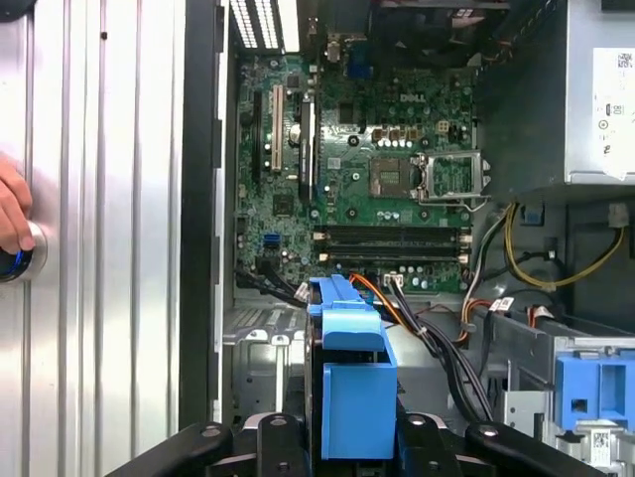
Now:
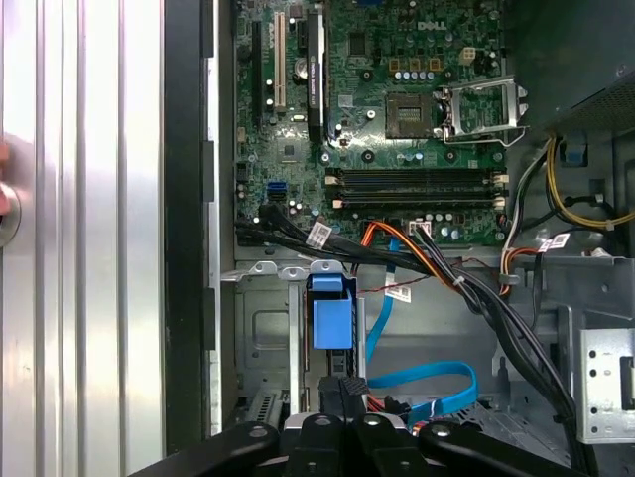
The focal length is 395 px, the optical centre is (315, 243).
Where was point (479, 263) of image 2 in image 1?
[444, 309]
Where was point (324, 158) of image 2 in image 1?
[314, 214]
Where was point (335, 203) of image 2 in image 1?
[322, 256]
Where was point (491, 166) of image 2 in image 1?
[458, 225]
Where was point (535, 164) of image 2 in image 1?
[498, 223]
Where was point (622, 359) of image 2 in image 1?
[536, 415]
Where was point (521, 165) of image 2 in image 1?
[486, 222]
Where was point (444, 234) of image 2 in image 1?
[415, 283]
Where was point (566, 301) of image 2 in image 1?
[507, 354]
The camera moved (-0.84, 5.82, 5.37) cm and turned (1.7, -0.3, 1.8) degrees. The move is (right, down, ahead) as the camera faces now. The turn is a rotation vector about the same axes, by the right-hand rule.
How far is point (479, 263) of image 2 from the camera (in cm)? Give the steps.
In image 1: (444, 309)
Lens distortion: small
Corrected for the turn = (444, 309) rotated by (-1.7, 0.3, -1.8) degrees = (449, 317)
Disparity in y = 317 − 263 = 54 px
Pixels from centre = 317 − 243 = 74 px
Depth = (focal length × move down − pixels from centre × move ahead) / disparity = (395 × 5.82 − 74 × 5.37) / 54 = (2298.9 − 397.38) / 54 = 1901.52 / 54 = 35.2 cm
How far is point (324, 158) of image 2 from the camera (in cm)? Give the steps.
In image 1: (314, 214)
Lens distortion: small
Corrected for the turn = (314, 214) rotated by (-1.7, 0.3, -1.8) degrees = (315, 226)
Disparity in y = 226 − 158 = 68 px
Pixels from centre = 226 − 243 = -17 px
Depth = (focal length × move down − pixels from centre × move ahead) / disparity = (395 × 5.82 − (-17) × 5.37) / 68 = (2298.9 − (-91.29)) / 68 = 2390.19 / 68 = 35.1 cm
